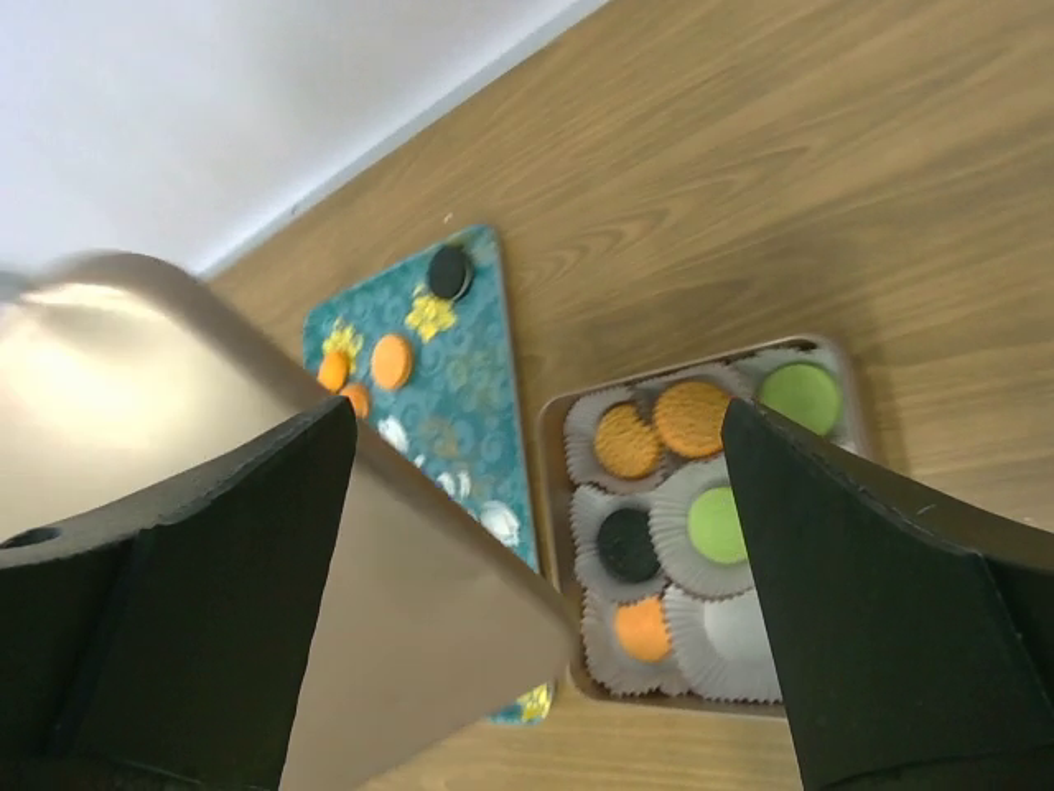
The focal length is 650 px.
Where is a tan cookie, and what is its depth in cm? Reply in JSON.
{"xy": [689, 411], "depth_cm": 40.0}
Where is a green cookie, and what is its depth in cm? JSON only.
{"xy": [799, 391], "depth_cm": 37.0}
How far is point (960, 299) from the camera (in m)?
0.337
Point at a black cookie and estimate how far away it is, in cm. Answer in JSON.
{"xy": [623, 539], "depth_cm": 40.9}
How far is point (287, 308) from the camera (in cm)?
71.5
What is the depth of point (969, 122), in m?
0.351
